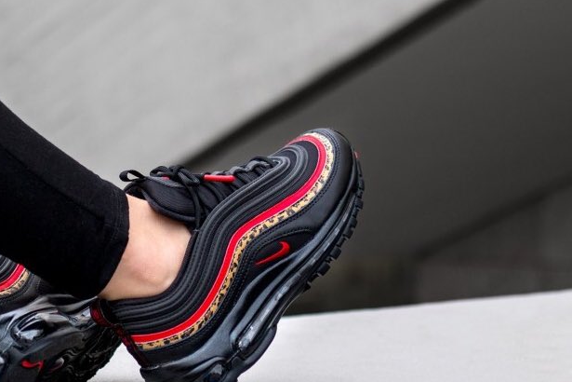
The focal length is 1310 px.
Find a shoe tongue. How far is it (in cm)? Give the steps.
Location: (177, 197)
Endpoints: (126, 191), (219, 202)
Span in pixels = sqrt((219 - 126)^2 + (202 - 191)^2) = 94 px
True span: about 8.5 cm
Distance = focal length * true span / span in pixels = 1310 * 8.5 / 94 = 118.5 cm
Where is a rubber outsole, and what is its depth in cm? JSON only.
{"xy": [259, 317], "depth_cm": 115.7}
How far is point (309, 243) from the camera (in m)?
1.185
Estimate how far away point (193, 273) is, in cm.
115.9
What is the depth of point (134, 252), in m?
1.130
